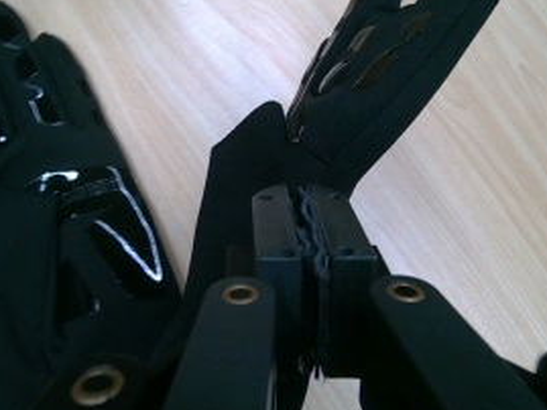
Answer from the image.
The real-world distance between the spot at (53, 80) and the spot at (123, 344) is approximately 0.13 meters.
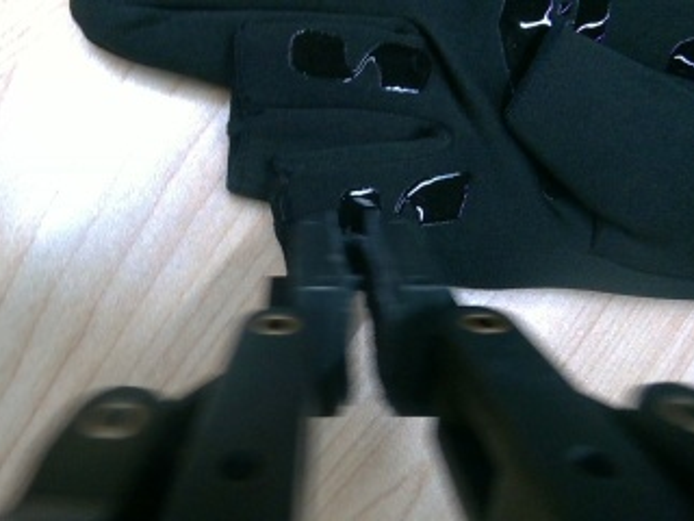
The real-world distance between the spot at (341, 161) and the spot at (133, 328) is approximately 0.06 meters.
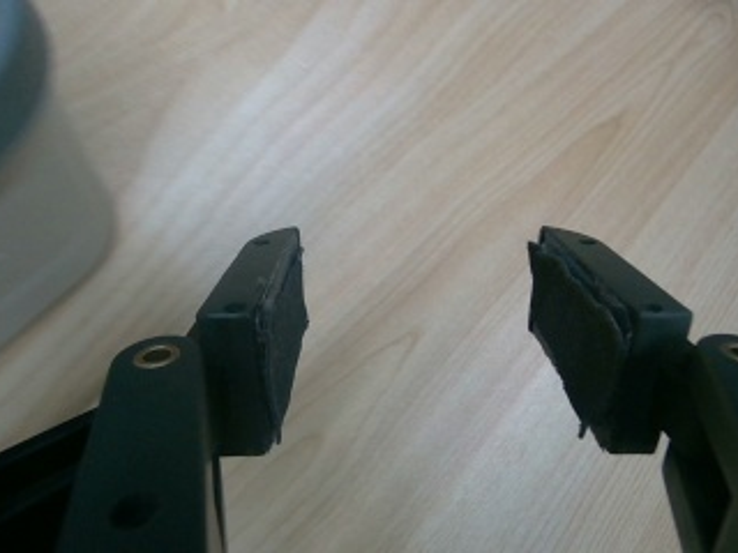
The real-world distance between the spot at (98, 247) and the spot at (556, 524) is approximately 0.18 meters.
